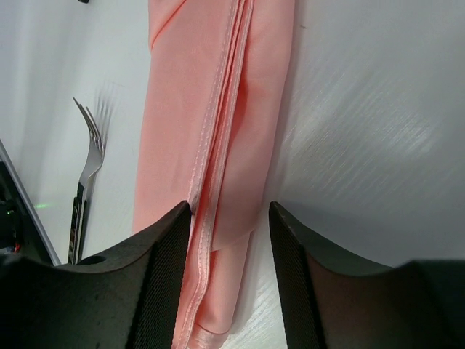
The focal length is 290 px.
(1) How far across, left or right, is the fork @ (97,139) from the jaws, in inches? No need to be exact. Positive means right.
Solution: -5
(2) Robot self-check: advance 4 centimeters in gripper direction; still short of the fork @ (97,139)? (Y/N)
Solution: Y.
